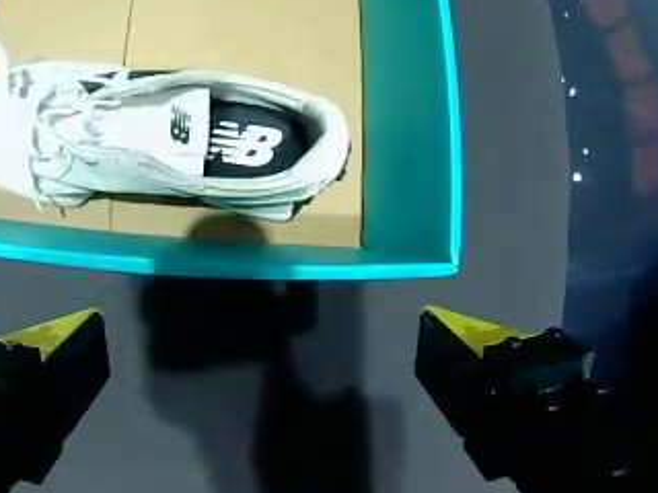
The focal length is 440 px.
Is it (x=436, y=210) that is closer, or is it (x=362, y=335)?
(x=436, y=210)

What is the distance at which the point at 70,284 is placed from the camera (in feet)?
1.02

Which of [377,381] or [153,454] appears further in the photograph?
[377,381]

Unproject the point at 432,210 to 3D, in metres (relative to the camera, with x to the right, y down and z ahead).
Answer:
(0.065, -0.021, 0.269)

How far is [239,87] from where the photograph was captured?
0.25m

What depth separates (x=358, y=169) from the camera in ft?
1.22

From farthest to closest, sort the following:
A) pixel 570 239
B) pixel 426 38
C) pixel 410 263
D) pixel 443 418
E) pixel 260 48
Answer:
pixel 570 239 → pixel 443 418 → pixel 260 48 → pixel 426 38 → pixel 410 263

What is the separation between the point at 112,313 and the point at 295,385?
0.17 metres

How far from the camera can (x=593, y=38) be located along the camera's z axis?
493 mm

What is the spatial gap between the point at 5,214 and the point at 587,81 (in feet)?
2.21

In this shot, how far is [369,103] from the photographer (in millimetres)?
357

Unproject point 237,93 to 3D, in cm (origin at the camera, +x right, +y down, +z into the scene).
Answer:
(-5.8, -9.9, 26.4)

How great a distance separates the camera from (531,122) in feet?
1.47

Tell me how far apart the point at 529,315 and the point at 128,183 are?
431 mm

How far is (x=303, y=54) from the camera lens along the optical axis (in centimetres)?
35.0

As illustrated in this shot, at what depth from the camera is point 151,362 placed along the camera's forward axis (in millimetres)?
335

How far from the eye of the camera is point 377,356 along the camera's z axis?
39.8cm

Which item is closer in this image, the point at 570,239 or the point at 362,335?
the point at 362,335

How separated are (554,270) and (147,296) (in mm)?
434

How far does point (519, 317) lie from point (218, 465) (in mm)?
341

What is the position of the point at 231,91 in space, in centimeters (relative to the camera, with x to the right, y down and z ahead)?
(-6.2, -9.9, 26.1)

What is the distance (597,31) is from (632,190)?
232 millimetres

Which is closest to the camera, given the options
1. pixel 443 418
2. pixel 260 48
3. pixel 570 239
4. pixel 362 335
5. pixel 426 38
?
pixel 426 38
